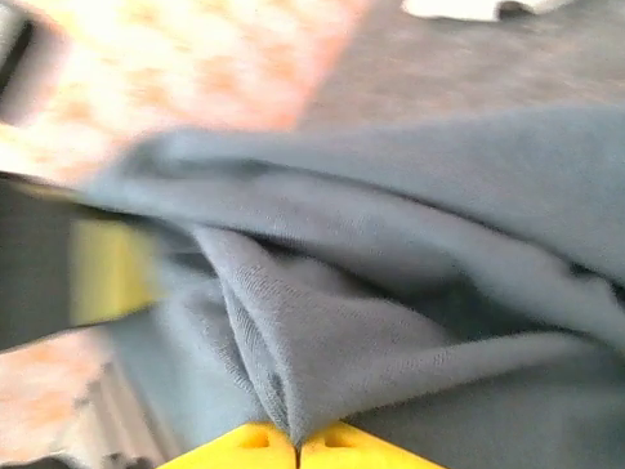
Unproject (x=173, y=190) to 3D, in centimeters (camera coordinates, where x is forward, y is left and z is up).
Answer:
(12.9, 3.6, 1.1)

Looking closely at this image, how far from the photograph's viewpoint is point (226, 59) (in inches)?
26.44

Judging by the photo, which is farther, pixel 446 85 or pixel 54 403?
pixel 54 403

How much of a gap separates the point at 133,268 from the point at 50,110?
0.496 meters

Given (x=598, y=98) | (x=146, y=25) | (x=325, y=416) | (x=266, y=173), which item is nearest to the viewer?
(x=325, y=416)

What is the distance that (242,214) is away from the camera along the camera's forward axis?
0.121 meters

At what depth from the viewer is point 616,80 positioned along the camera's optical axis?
35.2cm

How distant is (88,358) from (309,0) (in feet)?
1.907

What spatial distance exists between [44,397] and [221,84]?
478 mm

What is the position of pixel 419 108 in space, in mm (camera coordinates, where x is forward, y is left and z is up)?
(489, -102, 120)

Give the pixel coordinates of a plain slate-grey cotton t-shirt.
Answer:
(463,334)

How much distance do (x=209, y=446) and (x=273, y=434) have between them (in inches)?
0.43

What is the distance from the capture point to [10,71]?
0.567 feet

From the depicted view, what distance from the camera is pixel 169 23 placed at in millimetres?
624

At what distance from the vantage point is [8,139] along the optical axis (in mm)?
562

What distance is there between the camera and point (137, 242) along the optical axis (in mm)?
172

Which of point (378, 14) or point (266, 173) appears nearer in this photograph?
point (266, 173)

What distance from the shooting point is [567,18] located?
415mm
